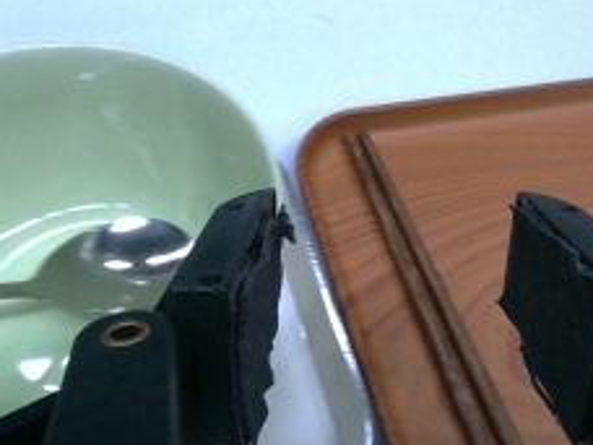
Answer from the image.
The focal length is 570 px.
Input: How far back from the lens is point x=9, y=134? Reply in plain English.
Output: The camera is separated from point x=9, y=134 by 18.3 cm.
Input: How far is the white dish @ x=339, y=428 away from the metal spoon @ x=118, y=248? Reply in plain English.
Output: The 3D distance between the white dish @ x=339, y=428 and the metal spoon @ x=118, y=248 comes to 9.0 cm.
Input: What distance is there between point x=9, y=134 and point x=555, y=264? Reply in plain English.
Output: Between point x=9, y=134 and point x=555, y=264, the distance is 16.6 cm.
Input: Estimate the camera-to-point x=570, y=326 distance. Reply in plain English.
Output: Point x=570, y=326 lies at roughly 8.0 cm from the camera.
